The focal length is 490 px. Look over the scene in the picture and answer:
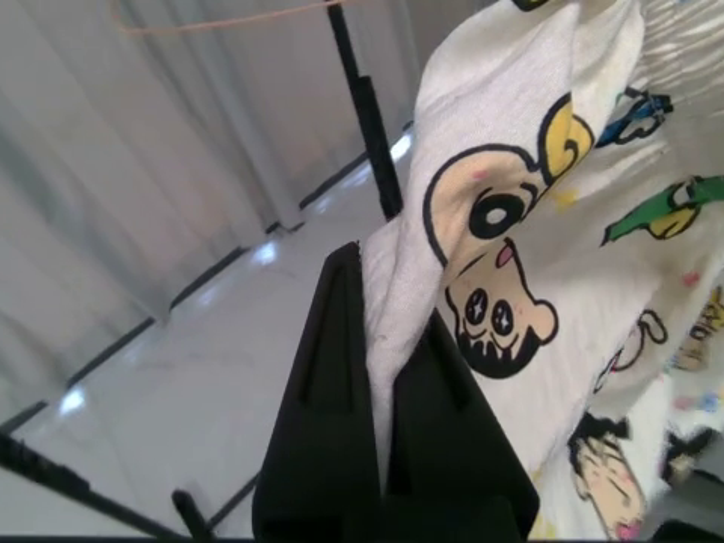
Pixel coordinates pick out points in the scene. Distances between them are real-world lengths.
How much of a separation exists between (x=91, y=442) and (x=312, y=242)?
0.911 metres

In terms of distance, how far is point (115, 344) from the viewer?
5.028ft

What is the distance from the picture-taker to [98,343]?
151.1 centimetres

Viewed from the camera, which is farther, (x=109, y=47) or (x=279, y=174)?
(x=279, y=174)

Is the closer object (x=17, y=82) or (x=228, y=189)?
(x=17, y=82)

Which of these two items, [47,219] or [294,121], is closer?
[47,219]

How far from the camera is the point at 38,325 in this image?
1368 mm

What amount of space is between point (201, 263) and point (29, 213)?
54.2cm

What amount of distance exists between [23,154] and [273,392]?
88.7 cm

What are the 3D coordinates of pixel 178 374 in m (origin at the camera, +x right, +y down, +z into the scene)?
(-0.551, 0.311, 1.419)

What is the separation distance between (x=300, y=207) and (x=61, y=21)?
0.906 metres

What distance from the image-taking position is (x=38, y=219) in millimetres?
1244

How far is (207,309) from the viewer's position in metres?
1.571

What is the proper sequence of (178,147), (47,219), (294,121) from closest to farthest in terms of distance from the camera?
(47,219) → (178,147) → (294,121)

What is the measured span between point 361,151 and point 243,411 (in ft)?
3.459

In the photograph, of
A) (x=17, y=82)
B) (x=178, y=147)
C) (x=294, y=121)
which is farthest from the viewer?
(x=294, y=121)

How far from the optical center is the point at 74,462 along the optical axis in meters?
1.301

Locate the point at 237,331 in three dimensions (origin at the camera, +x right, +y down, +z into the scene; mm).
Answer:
(-387, 185, 1482)

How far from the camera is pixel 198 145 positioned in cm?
145.7

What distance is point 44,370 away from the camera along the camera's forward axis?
1.403 meters

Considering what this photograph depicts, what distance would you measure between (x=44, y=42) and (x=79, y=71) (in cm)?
9.5

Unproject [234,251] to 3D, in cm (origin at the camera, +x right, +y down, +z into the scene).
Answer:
(-44.8, -7.0, 167.8)

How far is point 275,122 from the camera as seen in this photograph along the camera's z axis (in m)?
1.580
